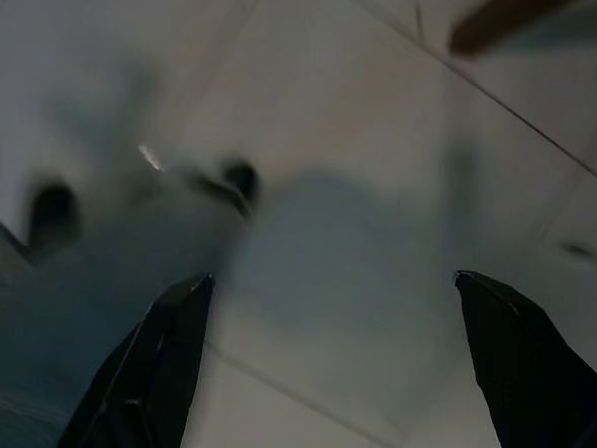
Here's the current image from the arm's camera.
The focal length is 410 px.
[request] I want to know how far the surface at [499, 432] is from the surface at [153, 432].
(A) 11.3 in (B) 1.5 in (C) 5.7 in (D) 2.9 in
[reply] (D) 2.9 in
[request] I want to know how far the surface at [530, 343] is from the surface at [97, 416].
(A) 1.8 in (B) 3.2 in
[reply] (B) 3.2 in
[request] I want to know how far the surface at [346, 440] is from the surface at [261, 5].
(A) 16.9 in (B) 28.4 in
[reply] (B) 28.4 in
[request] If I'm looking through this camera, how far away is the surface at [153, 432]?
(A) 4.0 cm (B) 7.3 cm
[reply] (B) 7.3 cm
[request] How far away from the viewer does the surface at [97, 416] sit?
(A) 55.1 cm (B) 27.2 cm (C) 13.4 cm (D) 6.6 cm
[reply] (D) 6.6 cm
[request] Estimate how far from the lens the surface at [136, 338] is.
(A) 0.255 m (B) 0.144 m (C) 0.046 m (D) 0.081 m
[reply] (D) 0.081 m
